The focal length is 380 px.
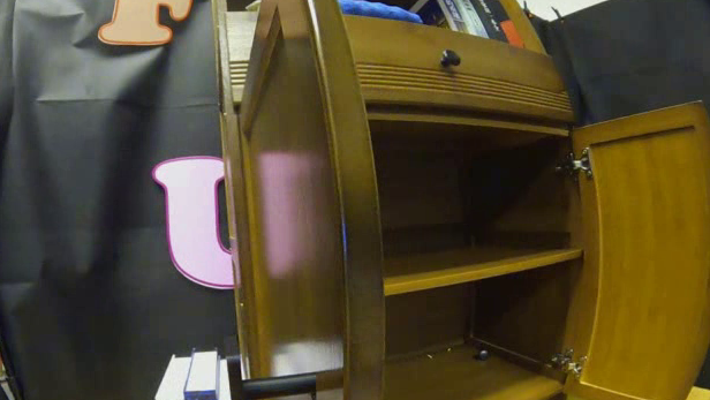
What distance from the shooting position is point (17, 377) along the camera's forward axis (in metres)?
0.303

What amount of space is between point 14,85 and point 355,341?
2.084ft

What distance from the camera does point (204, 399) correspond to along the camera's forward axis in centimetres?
28.5

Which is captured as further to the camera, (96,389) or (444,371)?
(444,371)

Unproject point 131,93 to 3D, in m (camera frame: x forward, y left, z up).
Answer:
(0.557, 0.385, 0.235)

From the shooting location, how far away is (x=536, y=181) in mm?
615

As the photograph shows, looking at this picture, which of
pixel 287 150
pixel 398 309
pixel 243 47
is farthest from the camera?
pixel 398 309

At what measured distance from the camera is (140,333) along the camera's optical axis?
0.539 meters

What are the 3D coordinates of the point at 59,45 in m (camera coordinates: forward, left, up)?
(0.468, 0.507, 0.360)

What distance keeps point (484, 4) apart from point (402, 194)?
49.8cm

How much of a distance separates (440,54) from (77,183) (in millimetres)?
575

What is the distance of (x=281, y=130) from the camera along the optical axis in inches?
8.22

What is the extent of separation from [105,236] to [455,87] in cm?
58.1

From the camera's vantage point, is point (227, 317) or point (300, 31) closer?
point (300, 31)

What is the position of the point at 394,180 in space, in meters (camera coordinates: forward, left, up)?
(0.742, -0.081, 0.045)

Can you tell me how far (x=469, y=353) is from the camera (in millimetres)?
735

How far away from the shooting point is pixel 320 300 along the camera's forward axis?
0.154 m

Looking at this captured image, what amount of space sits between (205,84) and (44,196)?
386mm

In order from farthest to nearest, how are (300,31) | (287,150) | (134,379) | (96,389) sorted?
1. (134,379)
2. (96,389)
3. (287,150)
4. (300,31)

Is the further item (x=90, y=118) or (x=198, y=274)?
(x=198, y=274)

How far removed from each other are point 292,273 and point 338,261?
0.234 ft

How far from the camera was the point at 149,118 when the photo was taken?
588mm

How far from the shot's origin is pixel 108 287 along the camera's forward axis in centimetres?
49.6
